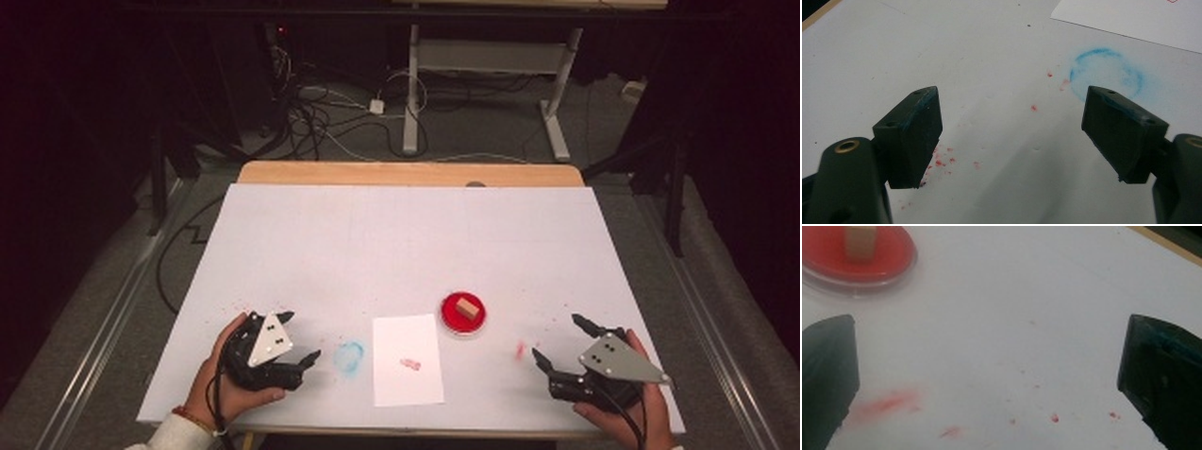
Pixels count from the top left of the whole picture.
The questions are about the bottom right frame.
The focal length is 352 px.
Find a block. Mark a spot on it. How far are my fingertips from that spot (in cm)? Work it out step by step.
Where the fingertips would meet: pixel (988, 344), depth ≈ 11.2 cm
Block: pixel (859, 226), depth ≈ 18.7 cm
Ahead = object depth - fingertip depth = 18.7 - 11.2 = 7.5 cm
Right of the fingertips ≈ -6.3 cm
Down from the fingertips ≈ -5.8 cm
Distance = √(ahead² + right² + down²) = √(7.5² + (-6.3)² + (-5.8)²) = 11.4 cm
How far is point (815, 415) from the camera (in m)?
0.072
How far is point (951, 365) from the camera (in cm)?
18.8
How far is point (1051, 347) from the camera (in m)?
0.223
